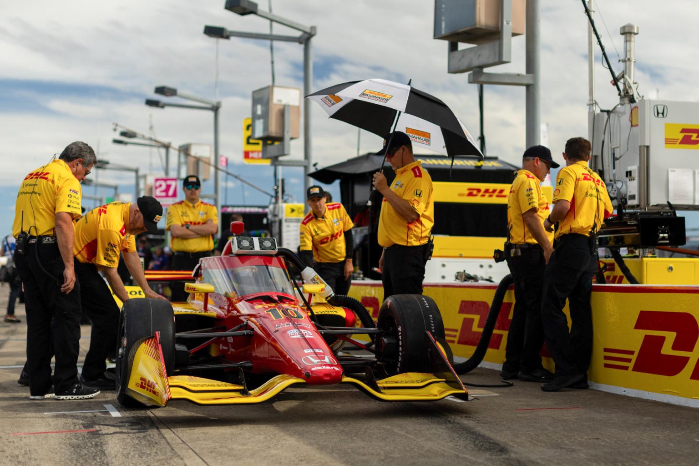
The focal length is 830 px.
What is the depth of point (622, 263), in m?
8.352
